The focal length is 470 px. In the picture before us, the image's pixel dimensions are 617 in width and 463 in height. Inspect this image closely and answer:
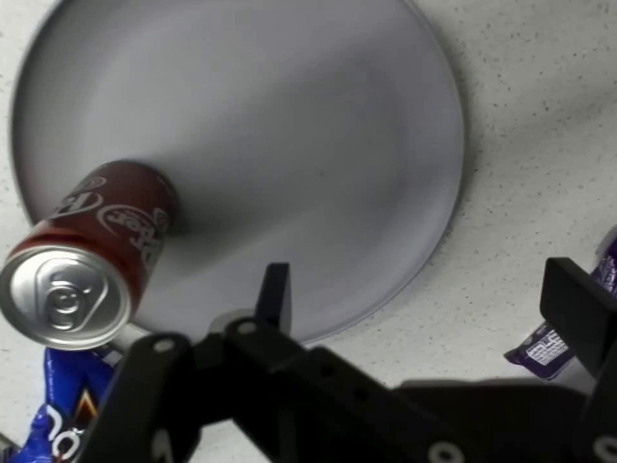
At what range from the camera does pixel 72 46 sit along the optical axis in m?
0.250

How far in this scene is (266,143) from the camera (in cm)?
28.9

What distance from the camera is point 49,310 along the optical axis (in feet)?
0.673

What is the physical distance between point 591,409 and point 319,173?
0.782ft

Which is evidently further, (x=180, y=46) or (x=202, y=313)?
(x=202, y=313)

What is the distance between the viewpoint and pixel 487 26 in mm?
274

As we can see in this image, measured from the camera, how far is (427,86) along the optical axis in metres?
0.279

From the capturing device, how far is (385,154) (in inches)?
11.80

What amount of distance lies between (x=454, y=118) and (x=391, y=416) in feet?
0.811

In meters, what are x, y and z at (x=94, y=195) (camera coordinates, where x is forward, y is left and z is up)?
(0.232, 0.104, 0.018)

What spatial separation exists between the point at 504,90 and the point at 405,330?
7.58 inches

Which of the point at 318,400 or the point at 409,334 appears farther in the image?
the point at 409,334

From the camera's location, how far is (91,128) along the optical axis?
0.896 feet

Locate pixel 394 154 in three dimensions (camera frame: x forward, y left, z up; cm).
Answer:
(30.1, -5.6, 5.0)

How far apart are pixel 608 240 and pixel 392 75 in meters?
0.223

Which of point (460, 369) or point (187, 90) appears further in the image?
point (460, 369)

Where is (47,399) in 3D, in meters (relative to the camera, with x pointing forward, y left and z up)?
(0.302, 0.163, -0.105)

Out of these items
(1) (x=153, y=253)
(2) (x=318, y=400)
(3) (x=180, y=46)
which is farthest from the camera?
(3) (x=180, y=46)

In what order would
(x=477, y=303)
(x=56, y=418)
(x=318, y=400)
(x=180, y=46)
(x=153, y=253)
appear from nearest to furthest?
(x=318, y=400), (x=153, y=253), (x=180, y=46), (x=56, y=418), (x=477, y=303)

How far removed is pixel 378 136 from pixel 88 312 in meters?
0.190

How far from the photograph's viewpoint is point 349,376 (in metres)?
0.088

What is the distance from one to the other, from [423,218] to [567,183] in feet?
0.358

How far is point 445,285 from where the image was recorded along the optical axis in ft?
1.171
